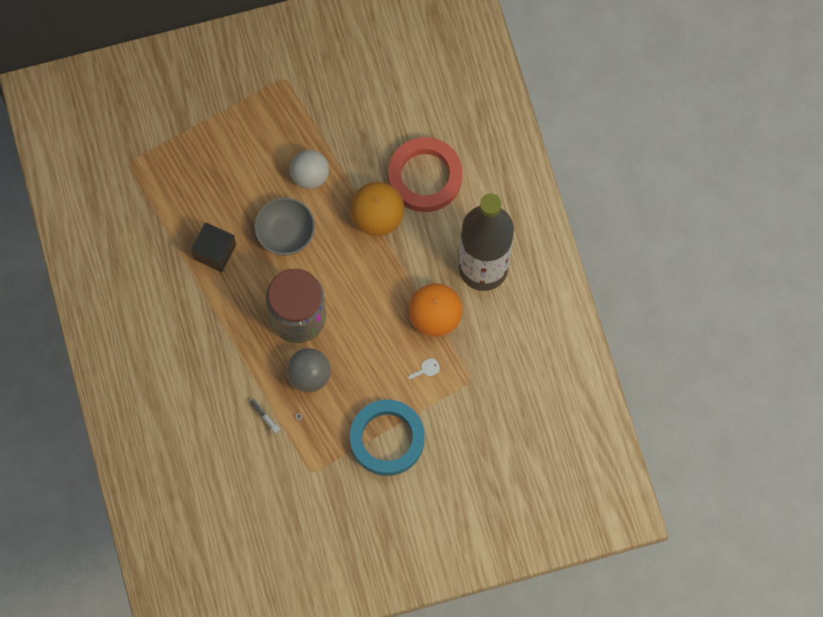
closer to viewer the point at (666,423) vs the bolt at pixel (266,418) ... the bolt at pixel (266,418)
real distance the ball at pixel (309,169) to the bottle at pixel (485,244) ... 0.34 m
the point at (399,470) range from camera ... 3.40 m
the ball at pixel (309,169) z-depth ... 3.50 m
direct distance the jar at pixel (296,305)–the bolt at pixel (266,418) ... 0.19 m
estimated depth of the jar at pixel (296,305) ... 3.37 m
the point at (666,423) ↔ the point at (328,168) distance ... 1.14 m
